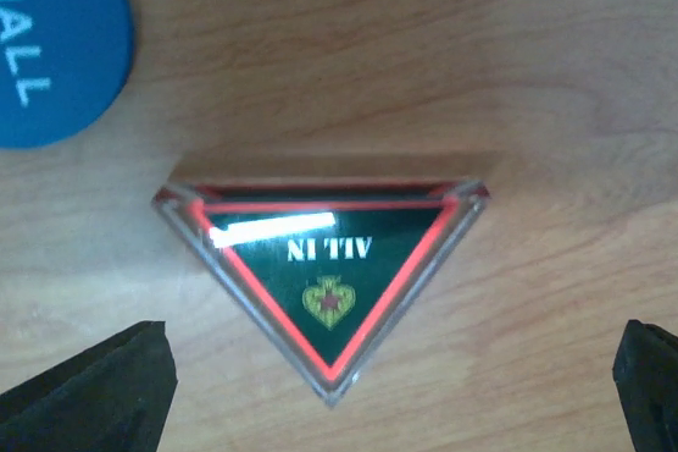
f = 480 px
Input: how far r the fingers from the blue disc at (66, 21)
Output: 86 millimetres
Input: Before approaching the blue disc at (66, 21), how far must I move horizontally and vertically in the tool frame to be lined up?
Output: 60 millimetres to the left, 60 millimetres up
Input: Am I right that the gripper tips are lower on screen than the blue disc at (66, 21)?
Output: yes
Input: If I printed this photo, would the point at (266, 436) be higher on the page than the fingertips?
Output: no
